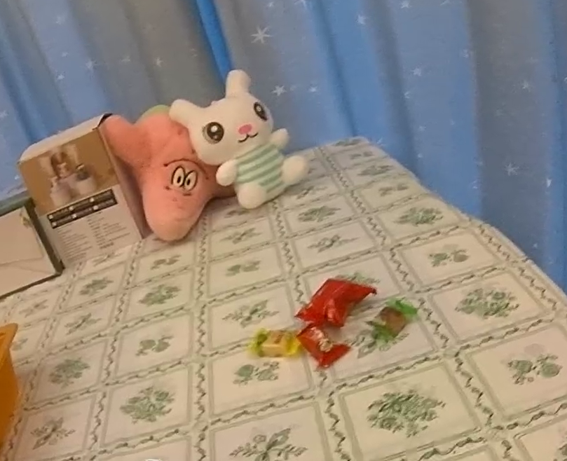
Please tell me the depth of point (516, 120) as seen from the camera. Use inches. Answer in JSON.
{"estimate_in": 34.8}
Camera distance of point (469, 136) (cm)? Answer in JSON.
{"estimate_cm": 94.8}
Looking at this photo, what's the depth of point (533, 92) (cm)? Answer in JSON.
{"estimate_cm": 84.2}
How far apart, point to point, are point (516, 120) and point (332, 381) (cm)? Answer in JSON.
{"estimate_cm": 70.8}
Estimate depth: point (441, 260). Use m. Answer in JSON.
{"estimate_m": 0.497}
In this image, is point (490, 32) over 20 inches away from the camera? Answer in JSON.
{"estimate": true}
